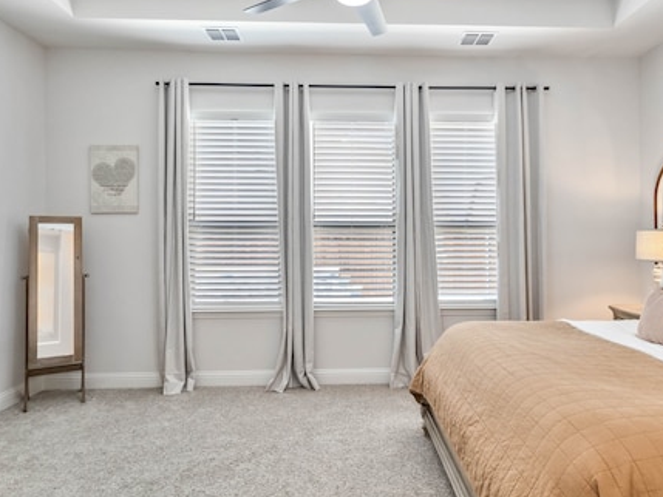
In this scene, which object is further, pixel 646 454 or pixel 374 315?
pixel 374 315

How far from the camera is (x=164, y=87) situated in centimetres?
398

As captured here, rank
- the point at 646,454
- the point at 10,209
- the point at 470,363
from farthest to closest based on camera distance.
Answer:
1. the point at 10,209
2. the point at 470,363
3. the point at 646,454

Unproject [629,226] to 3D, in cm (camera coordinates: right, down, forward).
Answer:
(259, -19, 390)

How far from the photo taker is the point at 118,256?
4003 millimetres

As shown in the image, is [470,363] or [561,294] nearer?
[470,363]

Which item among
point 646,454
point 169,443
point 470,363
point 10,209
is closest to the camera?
point 646,454

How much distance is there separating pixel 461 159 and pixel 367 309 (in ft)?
5.02

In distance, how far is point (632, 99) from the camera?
3921 mm

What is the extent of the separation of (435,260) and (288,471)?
83.2 inches

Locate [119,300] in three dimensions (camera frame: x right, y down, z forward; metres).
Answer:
(-1.73, 0.43, 3.99)

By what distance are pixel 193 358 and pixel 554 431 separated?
3.28 metres

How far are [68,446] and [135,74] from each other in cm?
286

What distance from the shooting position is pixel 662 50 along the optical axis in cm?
362

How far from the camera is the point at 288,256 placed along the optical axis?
3.91 m

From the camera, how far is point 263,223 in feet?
13.2

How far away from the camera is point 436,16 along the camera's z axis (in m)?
3.42

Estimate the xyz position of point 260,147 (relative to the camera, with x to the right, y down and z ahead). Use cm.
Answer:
(-59, -85, 404)

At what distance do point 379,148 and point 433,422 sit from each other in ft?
7.70

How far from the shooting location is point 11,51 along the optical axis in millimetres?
3673

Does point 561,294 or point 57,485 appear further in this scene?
point 561,294

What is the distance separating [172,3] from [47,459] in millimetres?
3027

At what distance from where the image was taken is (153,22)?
3.50m
